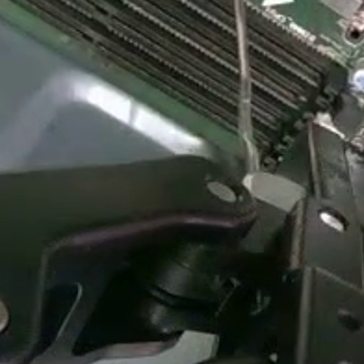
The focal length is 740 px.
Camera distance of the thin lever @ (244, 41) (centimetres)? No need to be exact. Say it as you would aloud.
twenty-one centimetres

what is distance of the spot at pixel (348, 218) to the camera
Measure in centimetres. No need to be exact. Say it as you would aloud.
twelve centimetres

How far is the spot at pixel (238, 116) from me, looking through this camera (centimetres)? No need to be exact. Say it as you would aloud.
twenty-three centimetres

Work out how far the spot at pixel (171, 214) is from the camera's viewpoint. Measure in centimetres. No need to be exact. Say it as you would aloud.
ten centimetres

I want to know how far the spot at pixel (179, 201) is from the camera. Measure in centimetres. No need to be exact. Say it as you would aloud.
ten centimetres

